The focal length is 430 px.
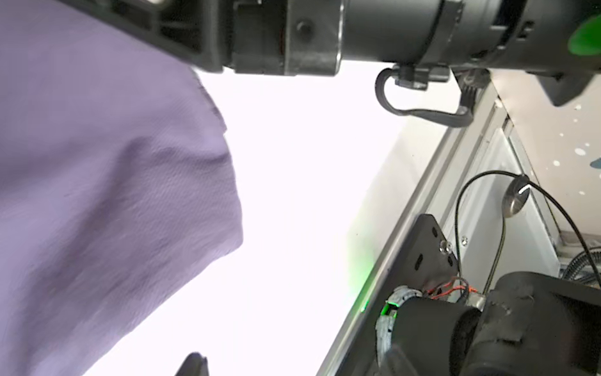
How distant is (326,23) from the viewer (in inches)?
3.91

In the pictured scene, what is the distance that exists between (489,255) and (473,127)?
13.0cm

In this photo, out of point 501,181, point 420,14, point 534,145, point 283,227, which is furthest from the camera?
point 534,145

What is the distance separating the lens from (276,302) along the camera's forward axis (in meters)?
0.289

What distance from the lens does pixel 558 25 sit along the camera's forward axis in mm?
122

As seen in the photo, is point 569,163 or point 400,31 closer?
point 400,31

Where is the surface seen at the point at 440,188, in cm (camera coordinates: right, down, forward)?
(13.6, -0.2, 42.8)

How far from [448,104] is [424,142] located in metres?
0.260

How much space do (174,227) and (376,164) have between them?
0.753 feet

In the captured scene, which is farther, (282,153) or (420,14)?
(282,153)

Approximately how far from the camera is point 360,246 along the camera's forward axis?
1.138 ft

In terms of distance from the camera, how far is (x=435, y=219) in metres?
0.417

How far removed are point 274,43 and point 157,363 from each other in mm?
187

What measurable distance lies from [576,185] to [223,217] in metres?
0.541

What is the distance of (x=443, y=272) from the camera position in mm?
405

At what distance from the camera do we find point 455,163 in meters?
0.448

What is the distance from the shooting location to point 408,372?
0.291ft

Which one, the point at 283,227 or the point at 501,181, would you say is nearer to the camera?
the point at 283,227

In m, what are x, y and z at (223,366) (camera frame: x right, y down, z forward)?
(-0.045, 0.094, 0.263)

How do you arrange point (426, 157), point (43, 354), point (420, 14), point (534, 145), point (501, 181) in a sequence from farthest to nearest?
1. point (534, 145)
2. point (501, 181)
3. point (426, 157)
4. point (43, 354)
5. point (420, 14)

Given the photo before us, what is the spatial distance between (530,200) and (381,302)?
309 millimetres

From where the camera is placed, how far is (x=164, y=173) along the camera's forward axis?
162 mm

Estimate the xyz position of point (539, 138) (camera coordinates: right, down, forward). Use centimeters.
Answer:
(29.8, -6.0, 53.9)
